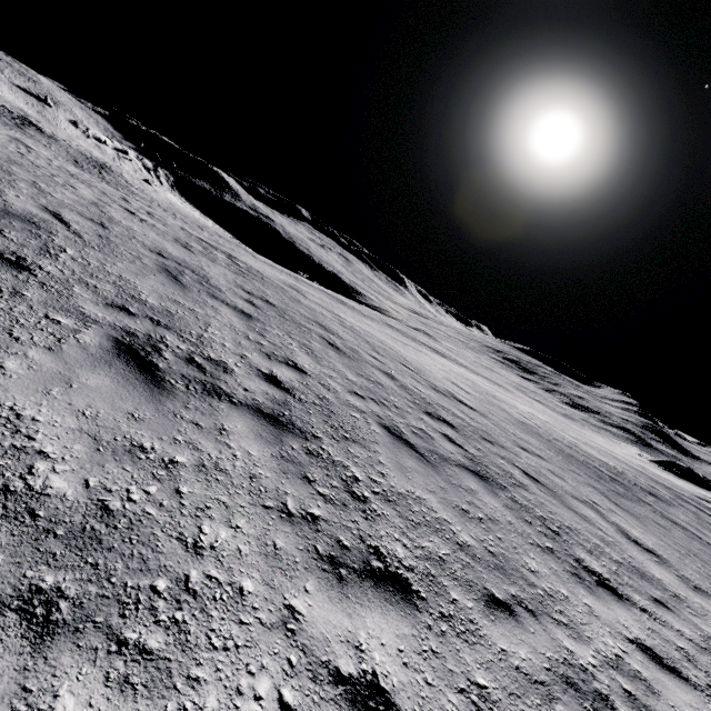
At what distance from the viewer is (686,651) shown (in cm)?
457

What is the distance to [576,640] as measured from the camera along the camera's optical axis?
12.0 ft

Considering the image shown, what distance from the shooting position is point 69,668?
1.60 meters

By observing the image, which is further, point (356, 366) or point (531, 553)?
point (356, 366)

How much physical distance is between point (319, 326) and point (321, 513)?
788 centimetres

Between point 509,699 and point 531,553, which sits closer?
point 509,699

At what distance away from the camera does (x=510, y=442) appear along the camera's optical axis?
10.2 metres

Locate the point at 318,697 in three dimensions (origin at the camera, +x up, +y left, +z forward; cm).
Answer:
(-193, 21, 200)

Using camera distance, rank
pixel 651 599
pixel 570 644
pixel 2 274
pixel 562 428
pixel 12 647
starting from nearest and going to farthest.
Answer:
pixel 12 647, pixel 570 644, pixel 2 274, pixel 651 599, pixel 562 428

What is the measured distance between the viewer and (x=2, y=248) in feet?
15.6

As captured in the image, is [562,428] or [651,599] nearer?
[651,599]

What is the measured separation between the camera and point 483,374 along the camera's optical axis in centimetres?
6144

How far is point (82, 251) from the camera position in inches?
241

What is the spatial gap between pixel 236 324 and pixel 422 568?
5331 mm

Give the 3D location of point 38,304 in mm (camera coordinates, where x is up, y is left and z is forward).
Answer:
(570, 3579, 4012)

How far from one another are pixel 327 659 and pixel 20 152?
1522 centimetres

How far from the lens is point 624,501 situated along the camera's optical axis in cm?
1099

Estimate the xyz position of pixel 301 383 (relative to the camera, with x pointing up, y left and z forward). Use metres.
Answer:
(-0.48, 0.91, 6.03)

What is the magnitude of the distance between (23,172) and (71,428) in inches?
368

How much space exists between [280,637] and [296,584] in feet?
1.30

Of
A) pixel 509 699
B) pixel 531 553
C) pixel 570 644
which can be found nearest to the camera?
pixel 509 699

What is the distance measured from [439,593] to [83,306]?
17.2 ft

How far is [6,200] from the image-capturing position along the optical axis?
20.7ft
